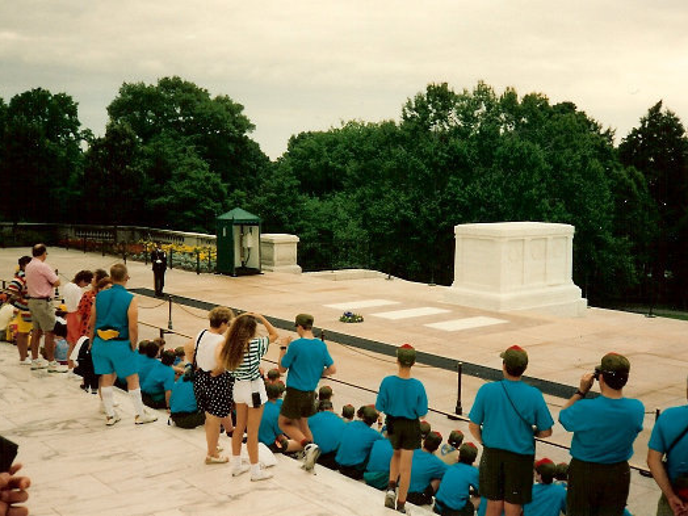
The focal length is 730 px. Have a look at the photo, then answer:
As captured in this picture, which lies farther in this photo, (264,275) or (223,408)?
(264,275)

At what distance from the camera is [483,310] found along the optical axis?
67.7ft

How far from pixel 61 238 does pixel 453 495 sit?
35.5m

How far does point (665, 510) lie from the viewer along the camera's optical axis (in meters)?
5.01

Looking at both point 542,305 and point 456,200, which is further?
point 456,200

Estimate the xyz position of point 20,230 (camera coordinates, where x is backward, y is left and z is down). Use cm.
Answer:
(-3776, 1659, -142)

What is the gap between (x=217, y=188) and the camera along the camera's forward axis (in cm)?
5010

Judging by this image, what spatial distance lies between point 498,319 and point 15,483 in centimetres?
1763

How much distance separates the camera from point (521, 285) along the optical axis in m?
21.5

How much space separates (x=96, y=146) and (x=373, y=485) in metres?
38.3

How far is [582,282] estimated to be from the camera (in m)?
45.4

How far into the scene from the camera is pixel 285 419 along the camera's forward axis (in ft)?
25.7

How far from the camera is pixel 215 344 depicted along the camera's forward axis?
278 inches

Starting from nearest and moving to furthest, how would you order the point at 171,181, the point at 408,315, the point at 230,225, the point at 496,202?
the point at 408,315 → the point at 230,225 → the point at 496,202 → the point at 171,181

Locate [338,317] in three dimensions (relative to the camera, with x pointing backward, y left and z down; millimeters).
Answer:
(-18898, 151, 1530)

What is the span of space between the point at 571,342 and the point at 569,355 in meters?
1.48

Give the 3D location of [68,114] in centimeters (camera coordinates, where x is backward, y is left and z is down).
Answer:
(-5850, 2188, -1139)

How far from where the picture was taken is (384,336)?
54.0ft

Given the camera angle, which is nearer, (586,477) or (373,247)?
(586,477)

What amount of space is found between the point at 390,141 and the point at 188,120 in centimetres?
1530

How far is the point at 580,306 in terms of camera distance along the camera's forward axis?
23222 mm

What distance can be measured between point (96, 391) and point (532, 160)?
33.9 meters

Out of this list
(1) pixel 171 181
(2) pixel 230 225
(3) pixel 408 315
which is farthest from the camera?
(1) pixel 171 181
